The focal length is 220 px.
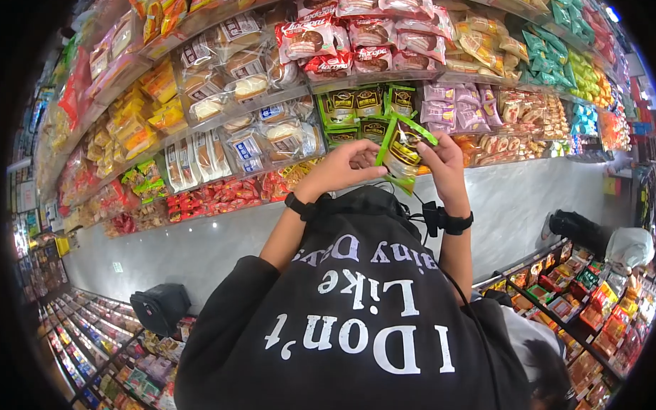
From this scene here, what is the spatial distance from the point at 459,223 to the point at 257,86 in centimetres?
47.7

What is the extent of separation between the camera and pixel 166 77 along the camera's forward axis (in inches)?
14.74

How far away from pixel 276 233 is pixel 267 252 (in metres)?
0.04

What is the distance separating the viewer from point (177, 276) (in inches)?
68.21

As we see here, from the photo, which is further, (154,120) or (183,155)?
(183,155)

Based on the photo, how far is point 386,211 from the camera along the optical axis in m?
0.56

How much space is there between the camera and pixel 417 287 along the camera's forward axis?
23.8 cm

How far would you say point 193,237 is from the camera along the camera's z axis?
1685 mm

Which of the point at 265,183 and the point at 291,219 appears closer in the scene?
the point at 291,219

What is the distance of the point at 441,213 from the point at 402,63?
1.032 ft

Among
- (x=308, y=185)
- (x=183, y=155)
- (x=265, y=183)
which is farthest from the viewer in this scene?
(x=265, y=183)

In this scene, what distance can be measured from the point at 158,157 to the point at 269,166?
44.4 centimetres

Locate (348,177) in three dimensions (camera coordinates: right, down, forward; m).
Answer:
(0.035, -0.046, 0.369)

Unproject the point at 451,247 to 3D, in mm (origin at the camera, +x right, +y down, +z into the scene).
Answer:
(234, 82, 364)

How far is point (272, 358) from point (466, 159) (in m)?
0.91

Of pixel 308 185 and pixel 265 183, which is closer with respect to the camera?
pixel 308 185

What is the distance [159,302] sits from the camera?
138.2 centimetres

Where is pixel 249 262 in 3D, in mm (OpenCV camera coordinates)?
(-146, 105, 375)

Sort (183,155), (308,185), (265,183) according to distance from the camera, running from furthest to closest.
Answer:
1. (265,183)
2. (183,155)
3. (308,185)

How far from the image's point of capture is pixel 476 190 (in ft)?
4.46

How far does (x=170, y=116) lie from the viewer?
415mm

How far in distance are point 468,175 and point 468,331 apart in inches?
62.97

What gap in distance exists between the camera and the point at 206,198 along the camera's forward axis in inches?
32.69
